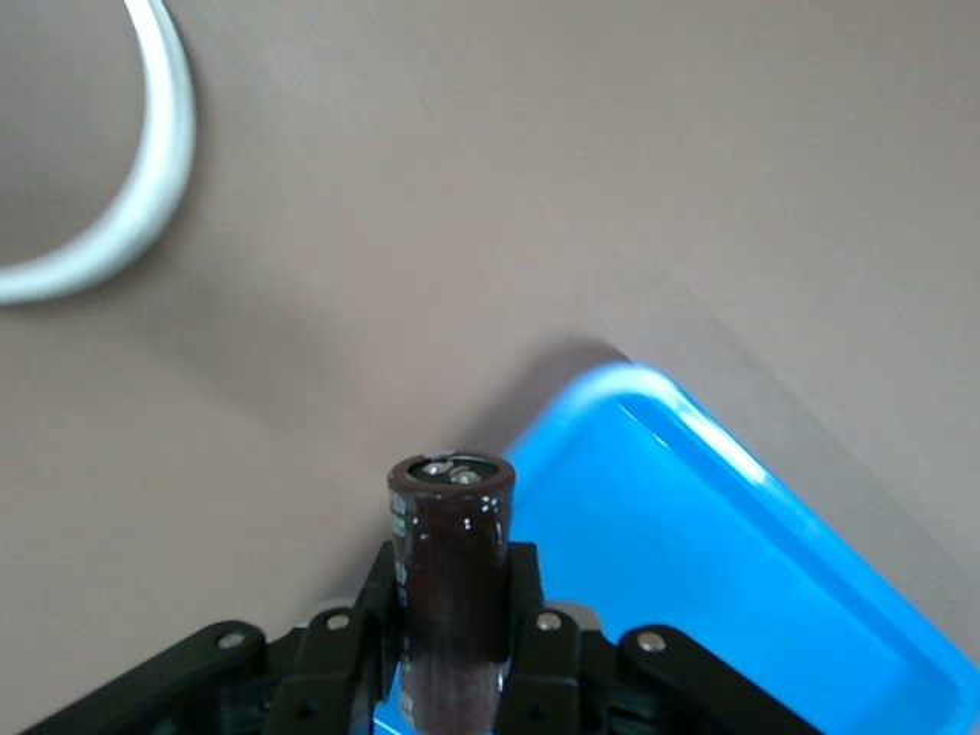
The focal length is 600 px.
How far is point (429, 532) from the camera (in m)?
0.124
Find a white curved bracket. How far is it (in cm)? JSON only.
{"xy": [138, 215], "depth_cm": 23.0}
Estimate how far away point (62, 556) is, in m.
0.280
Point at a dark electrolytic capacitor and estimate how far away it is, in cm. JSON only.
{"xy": [450, 498], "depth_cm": 12.3}
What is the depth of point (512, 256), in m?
0.276
